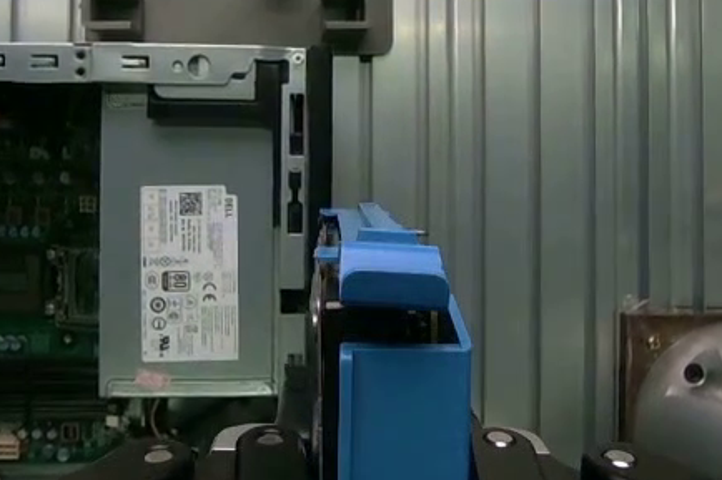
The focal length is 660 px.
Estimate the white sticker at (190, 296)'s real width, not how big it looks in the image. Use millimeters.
Around 42 mm

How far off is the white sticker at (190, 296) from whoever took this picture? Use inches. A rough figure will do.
Around 11 in

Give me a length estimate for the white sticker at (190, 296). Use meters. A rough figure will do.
Around 0.08 m

